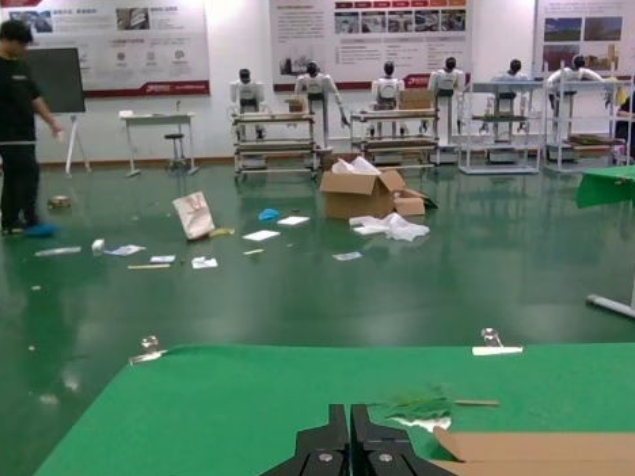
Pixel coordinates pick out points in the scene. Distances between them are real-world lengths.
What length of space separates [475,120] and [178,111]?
3354mm

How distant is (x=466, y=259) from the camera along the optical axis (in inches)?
132.05

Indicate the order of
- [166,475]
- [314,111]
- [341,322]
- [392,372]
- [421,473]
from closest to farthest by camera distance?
1. [421,473]
2. [166,475]
3. [392,372]
4. [341,322]
5. [314,111]

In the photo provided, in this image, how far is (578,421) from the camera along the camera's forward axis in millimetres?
623

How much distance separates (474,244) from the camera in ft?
12.036

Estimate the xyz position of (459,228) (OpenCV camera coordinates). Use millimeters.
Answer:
(1081, -74, 4038)

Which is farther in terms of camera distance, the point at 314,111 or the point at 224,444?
the point at 314,111

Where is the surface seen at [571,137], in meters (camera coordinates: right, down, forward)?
(2.864, -1.131, 5.883)

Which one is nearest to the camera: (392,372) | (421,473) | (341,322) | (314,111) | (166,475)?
(421,473)

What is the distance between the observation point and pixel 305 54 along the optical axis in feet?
19.369

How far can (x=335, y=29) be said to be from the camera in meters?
5.819

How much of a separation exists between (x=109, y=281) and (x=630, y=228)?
12.015ft

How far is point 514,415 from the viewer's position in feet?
2.099

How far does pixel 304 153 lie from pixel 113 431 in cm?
515.8

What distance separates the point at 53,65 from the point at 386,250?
14.319 feet

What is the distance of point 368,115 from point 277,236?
2163 millimetres

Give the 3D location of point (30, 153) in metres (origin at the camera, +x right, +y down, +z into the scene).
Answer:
(-2.105, -0.619, 3.914)

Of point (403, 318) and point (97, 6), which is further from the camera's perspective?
point (97, 6)

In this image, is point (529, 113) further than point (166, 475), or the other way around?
point (529, 113)

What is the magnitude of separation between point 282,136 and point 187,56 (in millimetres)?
1407

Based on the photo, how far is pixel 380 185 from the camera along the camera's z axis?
14.488 feet

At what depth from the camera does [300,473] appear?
0.414 ft

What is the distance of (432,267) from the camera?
3243mm
